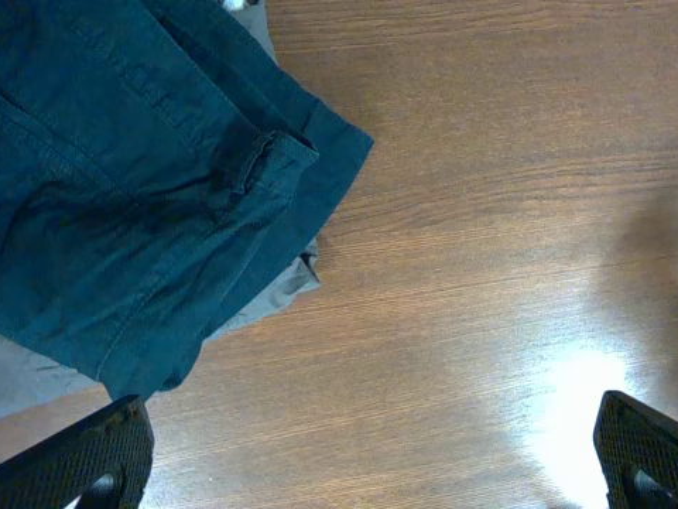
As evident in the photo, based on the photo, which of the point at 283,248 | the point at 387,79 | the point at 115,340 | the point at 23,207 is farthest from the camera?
the point at 387,79

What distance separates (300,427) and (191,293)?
7.92 inches

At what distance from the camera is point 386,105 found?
418mm

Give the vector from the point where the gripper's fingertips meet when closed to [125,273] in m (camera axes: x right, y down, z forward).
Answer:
(-0.133, -0.023, 0.186)

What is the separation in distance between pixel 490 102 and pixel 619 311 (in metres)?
0.241

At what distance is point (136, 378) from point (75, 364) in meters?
0.036

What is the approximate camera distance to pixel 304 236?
37.7 cm

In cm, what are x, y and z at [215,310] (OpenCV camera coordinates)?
(-7.7, 3.5, 29.8)

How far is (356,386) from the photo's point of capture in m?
0.427

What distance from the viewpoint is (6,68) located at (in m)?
0.287

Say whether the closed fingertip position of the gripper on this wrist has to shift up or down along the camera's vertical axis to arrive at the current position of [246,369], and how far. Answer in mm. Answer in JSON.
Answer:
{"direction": "down", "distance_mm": 71}

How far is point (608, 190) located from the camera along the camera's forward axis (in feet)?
1.397

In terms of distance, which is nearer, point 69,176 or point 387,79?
point 69,176

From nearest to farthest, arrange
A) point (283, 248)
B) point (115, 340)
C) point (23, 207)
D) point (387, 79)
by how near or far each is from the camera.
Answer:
point (115, 340) < point (23, 207) < point (283, 248) < point (387, 79)

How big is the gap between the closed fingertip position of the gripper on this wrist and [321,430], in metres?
0.358

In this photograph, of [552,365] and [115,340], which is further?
[552,365]

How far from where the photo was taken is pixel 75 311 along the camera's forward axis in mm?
274

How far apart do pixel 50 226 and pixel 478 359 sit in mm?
357

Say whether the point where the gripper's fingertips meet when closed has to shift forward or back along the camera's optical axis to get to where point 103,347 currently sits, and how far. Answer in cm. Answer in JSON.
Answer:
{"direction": "forward", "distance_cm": 18.7}

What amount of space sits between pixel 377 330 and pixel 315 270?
80 millimetres

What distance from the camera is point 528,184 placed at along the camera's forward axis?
424 millimetres

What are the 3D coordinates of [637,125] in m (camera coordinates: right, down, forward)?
(0.293, -0.127, 0.424)

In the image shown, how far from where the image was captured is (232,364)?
0.424 meters

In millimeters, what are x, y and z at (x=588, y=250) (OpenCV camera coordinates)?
(244, -4, 428)

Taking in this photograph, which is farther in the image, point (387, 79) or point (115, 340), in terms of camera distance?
point (387, 79)

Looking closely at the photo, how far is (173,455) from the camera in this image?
0.425m

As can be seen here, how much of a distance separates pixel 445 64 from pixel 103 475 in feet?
1.385
